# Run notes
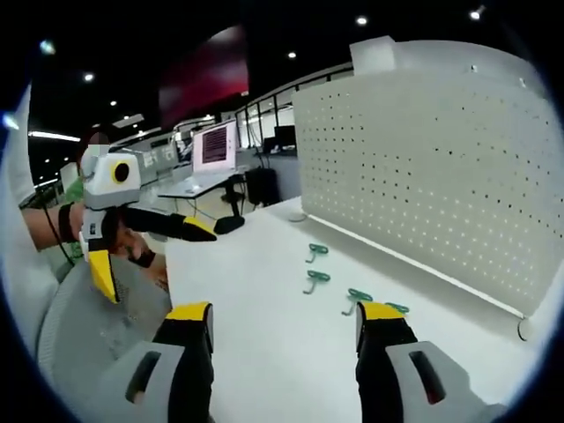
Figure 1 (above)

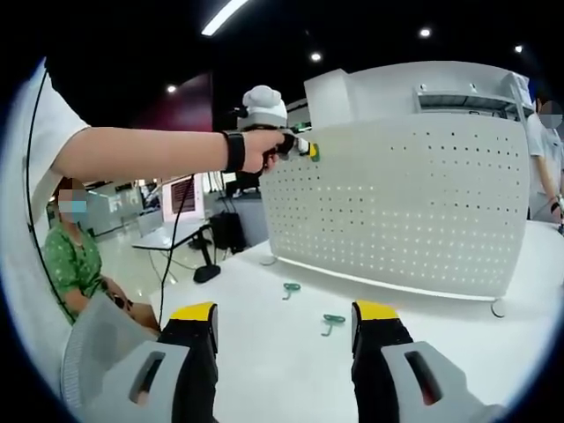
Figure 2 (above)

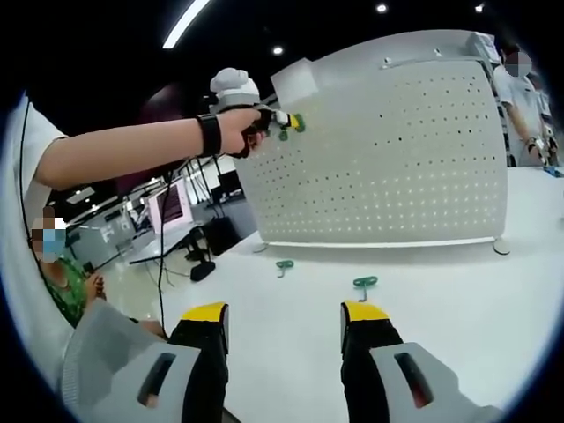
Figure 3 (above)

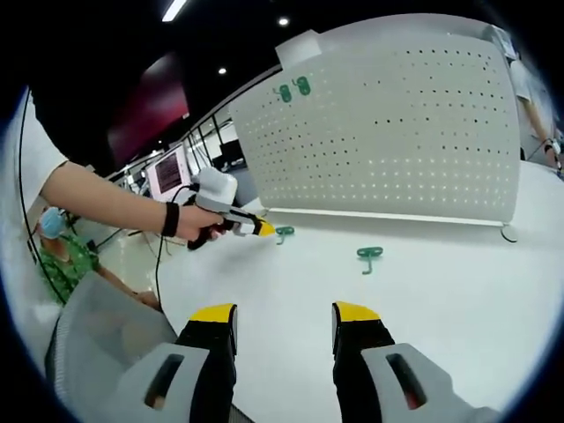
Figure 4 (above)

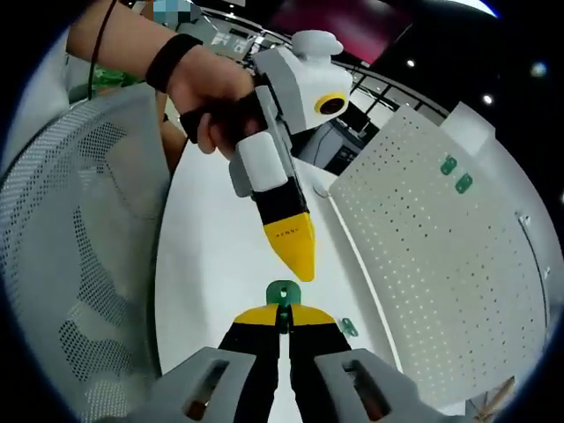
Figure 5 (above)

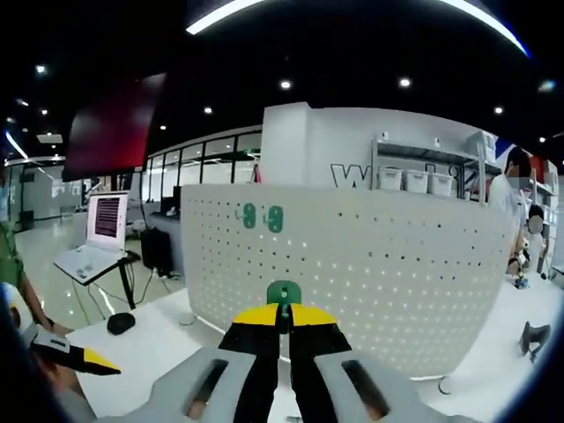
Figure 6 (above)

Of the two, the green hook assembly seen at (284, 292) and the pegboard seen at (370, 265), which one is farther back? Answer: The pegboard, it's more distant.
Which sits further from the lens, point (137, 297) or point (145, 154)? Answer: Point (137, 297).
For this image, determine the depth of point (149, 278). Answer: The depth is 1914 millimetres.
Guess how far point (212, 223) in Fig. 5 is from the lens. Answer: Depth: 279 millimetres.
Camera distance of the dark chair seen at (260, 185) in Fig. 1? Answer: Looks like 2668 millimetres.
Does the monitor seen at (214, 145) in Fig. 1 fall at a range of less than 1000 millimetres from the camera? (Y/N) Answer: Y
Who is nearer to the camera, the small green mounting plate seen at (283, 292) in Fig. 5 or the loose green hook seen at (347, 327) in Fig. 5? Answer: The small green mounting plate sits closer.
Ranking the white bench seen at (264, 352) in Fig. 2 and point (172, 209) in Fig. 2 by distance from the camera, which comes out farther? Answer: My answer is point (172, 209) in Fig. 2.
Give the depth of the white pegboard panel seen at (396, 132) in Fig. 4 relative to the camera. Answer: About 269 millimetres from the camera.
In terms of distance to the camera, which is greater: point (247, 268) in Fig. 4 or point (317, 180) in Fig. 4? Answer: That would be point (317, 180) in Fig. 4.
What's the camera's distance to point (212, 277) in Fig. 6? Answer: Roughly 384 millimetres from the viewpoint.
